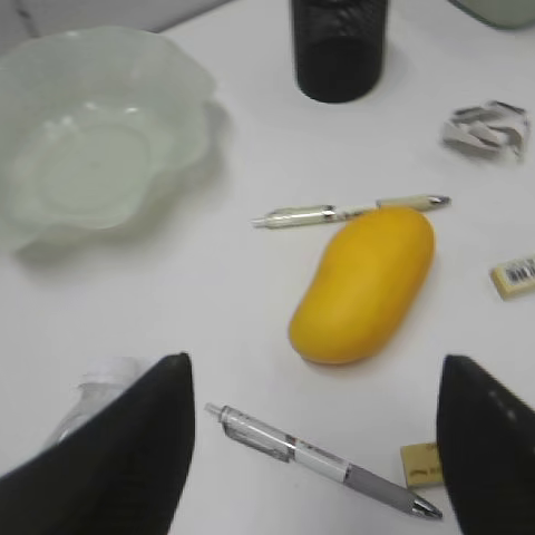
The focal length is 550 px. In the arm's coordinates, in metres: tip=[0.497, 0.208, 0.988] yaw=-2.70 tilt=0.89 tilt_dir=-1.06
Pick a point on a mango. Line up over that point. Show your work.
Mango: pixel (365, 284)
Going straight down, the gripper lands at: (338, 501)
Error right in the image ≈ 0.019 m
Error up in the image ≈ 0.111 m
Image right, in the arm's axes = (cos(yaw), sin(yaw)) = (cos(-2.70), sin(-2.70)) = (-0.904, -0.427)
Image up, in the arm's axes = (-sin(yaw), cos(yaw)) = (0.427, -0.904)
Move = error right * image right + error up * image up = 0.019 * (-0.904, -0.427) + 0.111 * (0.427, -0.904) = (0.030, -0.108) m
Target = tip + move = (0.497, 0.208) + (0.030, -0.108) = (0.527, 0.100) m
Length of the move = sqrt(0.030^2 + (-0.108)^2) = 0.112 m
Lined up already (within 0.02 m)? 0.112 >= 0.02, so no
